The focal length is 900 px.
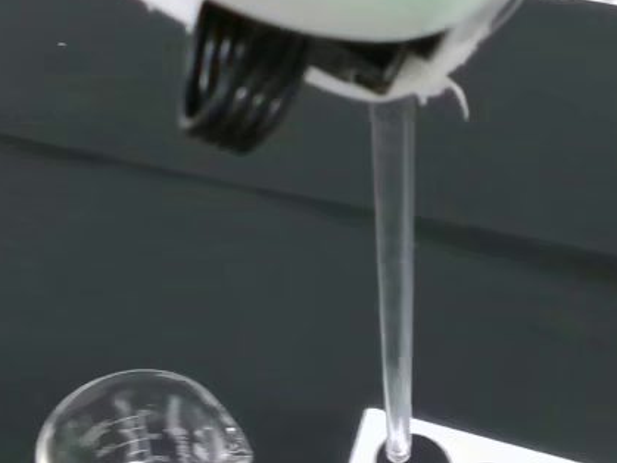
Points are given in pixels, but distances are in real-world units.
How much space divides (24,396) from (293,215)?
0.640 feet

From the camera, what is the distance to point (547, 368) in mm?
489

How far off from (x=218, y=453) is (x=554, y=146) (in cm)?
37.8

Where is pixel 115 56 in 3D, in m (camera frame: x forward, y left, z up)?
(0.695, 0.146, 0.133)

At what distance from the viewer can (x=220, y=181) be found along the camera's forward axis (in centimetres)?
59.4

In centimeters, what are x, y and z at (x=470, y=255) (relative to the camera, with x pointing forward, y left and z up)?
(55.1, -10.0, -1.5)

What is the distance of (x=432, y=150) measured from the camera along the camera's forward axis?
2.054 feet

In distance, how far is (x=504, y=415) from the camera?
1.527ft

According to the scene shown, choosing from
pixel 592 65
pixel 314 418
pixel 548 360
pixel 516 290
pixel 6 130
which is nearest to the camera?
pixel 314 418

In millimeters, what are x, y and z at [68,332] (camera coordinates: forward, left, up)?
(499, 130, -56)

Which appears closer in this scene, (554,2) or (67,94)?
(67,94)

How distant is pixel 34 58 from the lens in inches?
27.12

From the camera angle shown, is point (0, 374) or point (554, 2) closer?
point (0, 374)

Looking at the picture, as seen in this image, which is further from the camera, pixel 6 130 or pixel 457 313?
pixel 6 130

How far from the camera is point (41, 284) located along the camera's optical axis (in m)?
0.524

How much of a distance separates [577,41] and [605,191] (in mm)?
190

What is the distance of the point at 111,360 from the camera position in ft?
1.592

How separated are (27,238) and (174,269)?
9.2 cm

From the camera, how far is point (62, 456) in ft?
1.135

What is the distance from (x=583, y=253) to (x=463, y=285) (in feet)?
0.279

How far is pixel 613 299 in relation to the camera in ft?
1.732

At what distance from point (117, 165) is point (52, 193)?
1.82 inches

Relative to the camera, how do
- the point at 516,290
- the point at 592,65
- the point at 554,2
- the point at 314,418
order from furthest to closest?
the point at 554,2, the point at 592,65, the point at 516,290, the point at 314,418
